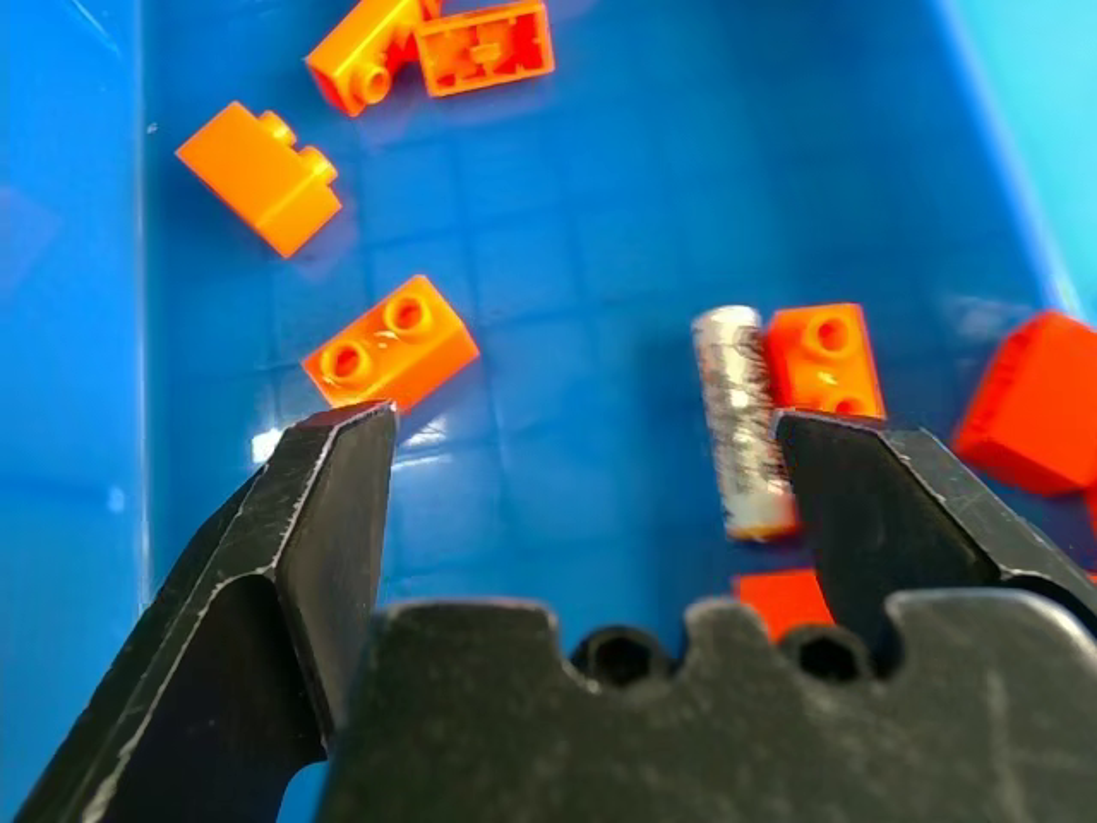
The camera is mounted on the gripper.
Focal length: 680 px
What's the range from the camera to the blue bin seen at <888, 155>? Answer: 15.5 centimetres
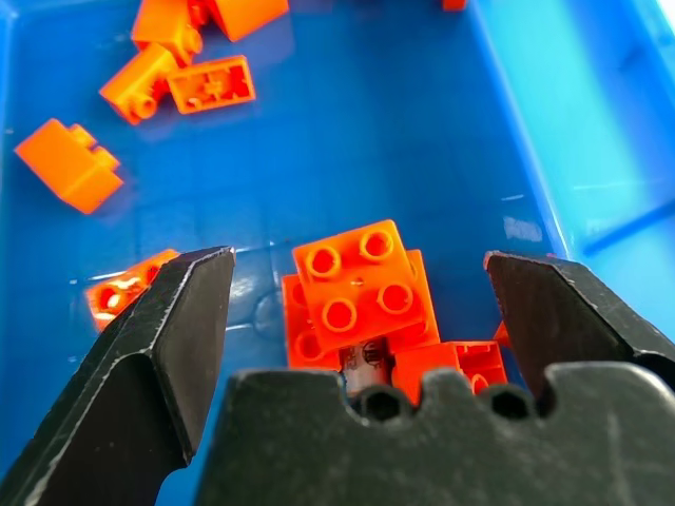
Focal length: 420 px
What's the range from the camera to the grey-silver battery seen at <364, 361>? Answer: 12.2 centimetres
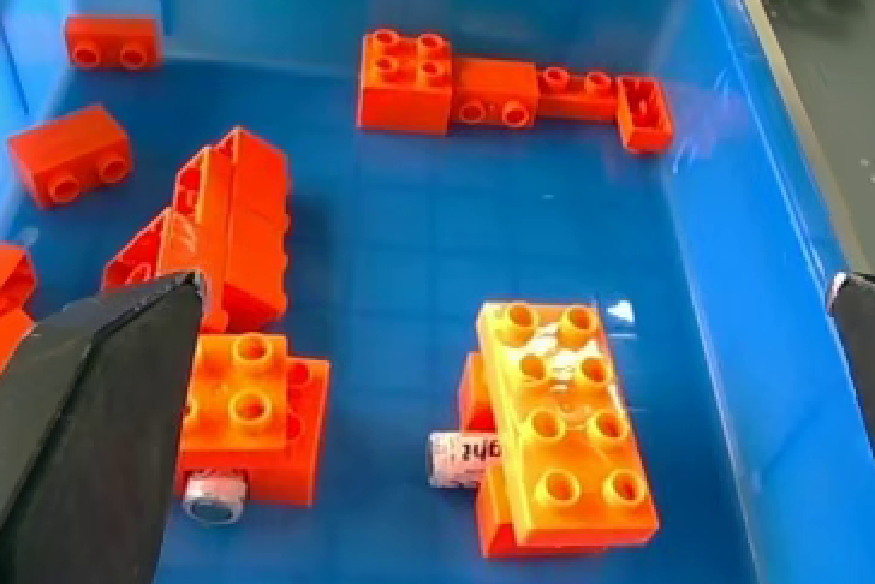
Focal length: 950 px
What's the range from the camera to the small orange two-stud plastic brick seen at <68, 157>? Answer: 26.5 centimetres
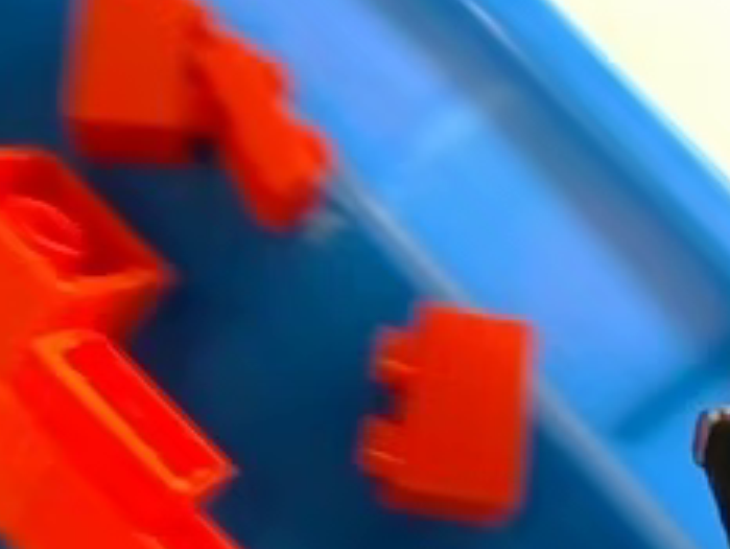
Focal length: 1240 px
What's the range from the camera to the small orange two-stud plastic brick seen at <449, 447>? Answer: 17.6 centimetres
